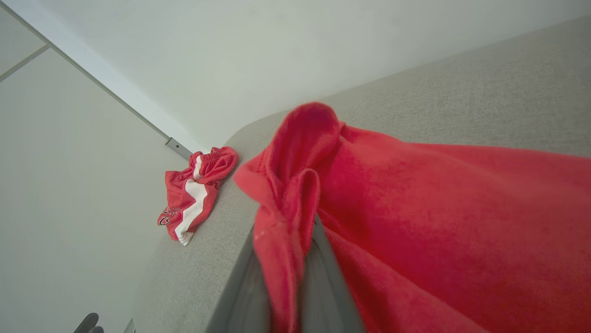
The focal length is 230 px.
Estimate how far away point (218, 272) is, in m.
0.277
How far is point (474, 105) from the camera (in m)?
0.186
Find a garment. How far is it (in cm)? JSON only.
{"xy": [194, 183], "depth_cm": 38.9}
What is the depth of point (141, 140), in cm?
97.5
